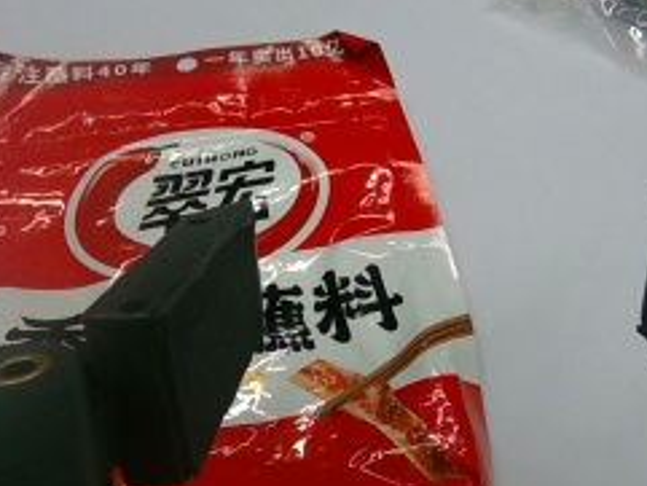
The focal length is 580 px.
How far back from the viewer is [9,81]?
234 millimetres

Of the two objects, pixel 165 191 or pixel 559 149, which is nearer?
pixel 165 191

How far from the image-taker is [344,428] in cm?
15.1

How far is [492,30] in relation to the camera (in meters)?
0.286

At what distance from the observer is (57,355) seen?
77 millimetres

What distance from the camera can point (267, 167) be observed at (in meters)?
0.212

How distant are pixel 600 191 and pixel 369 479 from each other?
14.6cm

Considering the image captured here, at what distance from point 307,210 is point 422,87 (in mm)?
95

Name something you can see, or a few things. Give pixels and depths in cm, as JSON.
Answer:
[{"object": "red packet", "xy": [25, 183], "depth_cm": 21.4}]

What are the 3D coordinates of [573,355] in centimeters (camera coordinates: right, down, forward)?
(7.8, 3.5, 17.2)

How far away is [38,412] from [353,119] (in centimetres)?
17.8

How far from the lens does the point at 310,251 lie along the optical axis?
19.4 cm

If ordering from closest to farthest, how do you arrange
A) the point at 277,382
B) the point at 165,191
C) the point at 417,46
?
the point at 277,382 < the point at 165,191 < the point at 417,46

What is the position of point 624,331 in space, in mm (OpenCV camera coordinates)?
(98, 29, 177)

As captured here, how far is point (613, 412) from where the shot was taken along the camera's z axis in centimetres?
16.0

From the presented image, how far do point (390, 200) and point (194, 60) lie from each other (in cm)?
10.1

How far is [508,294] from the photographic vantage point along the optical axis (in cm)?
18.7

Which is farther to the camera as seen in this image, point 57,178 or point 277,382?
point 57,178
